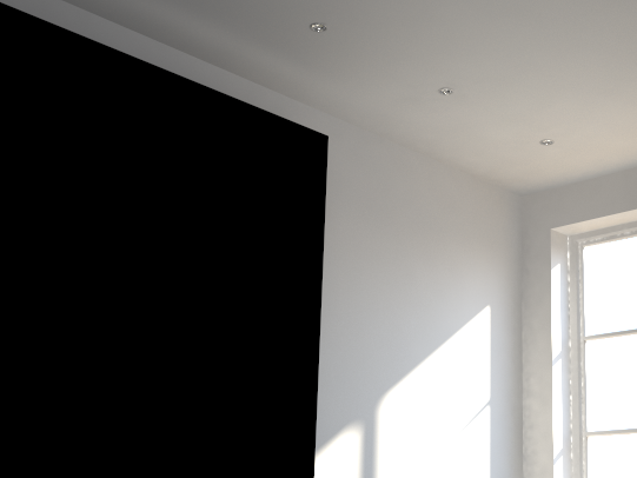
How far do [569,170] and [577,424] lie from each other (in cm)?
121

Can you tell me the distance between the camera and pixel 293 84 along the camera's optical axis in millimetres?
4139

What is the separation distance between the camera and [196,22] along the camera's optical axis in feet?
12.2

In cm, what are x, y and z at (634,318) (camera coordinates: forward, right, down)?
(482, 149, 37)

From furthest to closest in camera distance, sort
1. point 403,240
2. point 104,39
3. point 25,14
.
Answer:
point 403,240, point 104,39, point 25,14

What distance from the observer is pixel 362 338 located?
14.1 feet

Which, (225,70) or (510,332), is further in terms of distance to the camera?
(510,332)

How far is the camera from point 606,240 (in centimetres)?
502

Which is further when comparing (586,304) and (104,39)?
(586,304)

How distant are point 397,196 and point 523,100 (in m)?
0.74

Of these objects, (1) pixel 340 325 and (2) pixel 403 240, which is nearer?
(1) pixel 340 325

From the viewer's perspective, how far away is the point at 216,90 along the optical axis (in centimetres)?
400

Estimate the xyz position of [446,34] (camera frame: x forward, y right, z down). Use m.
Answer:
(3.68, 0.45, -0.72)

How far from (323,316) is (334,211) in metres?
0.45

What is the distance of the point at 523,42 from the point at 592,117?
73cm

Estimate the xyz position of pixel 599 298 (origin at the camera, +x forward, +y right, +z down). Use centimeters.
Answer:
(499, 137, 29)

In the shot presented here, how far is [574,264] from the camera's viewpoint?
511 centimetres

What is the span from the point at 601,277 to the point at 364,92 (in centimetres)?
165

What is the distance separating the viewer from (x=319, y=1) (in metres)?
3.52

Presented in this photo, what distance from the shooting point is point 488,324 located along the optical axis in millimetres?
4879

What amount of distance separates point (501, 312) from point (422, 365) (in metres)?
0.65

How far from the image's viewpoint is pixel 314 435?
375cm

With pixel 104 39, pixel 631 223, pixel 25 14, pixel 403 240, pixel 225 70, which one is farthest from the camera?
pixel 631 223
